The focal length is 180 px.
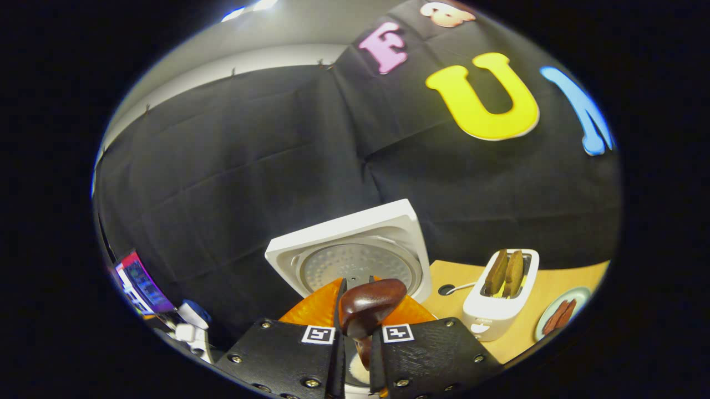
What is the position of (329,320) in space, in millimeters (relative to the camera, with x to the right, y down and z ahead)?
(-14, 70, 74)

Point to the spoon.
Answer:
(369, 301)

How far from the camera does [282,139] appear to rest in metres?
0.826

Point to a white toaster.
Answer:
(501, 296)

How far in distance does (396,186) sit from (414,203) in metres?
0.098

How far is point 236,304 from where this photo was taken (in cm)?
72.1

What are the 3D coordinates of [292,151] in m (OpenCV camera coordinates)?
(-0.319, -0.297, 0.810)

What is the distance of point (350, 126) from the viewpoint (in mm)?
699

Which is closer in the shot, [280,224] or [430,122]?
[430,122]

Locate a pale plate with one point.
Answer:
(581, 298)

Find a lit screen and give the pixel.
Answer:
[141,282]

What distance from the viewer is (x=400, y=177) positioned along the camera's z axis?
0.631m

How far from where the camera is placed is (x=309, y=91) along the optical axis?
2.307 feet

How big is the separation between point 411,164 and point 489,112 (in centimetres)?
33.9

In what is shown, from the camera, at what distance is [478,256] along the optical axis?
1.614 ft

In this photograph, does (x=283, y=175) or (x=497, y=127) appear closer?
(x=497, y=127)

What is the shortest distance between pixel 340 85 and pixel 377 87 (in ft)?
0.736

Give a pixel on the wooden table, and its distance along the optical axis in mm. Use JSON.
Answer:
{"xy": [450, 278], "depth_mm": 481}

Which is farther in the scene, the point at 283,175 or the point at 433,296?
the point at 283,175

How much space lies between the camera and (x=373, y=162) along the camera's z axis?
693mm

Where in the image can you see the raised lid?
(355, 257)

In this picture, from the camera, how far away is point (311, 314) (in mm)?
78

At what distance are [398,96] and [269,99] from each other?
2.330 ft
